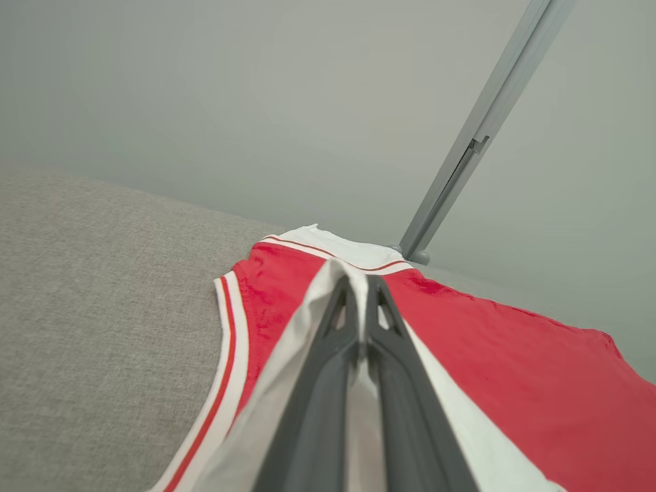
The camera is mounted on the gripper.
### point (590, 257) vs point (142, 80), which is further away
point (590, 257)

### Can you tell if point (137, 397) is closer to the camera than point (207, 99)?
yes

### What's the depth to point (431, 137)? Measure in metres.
0.557 m

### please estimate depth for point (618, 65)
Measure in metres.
0.491 m

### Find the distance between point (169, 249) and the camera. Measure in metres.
0.273 m

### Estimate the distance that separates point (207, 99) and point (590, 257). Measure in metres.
0.856 m

